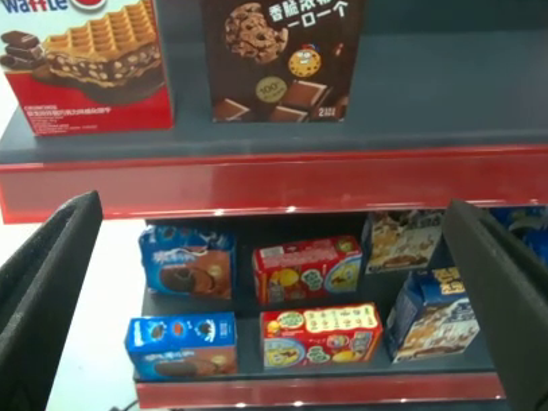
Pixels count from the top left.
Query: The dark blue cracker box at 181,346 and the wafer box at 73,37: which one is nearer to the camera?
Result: The wafer box
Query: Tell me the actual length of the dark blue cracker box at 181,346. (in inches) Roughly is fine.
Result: About 5 inches
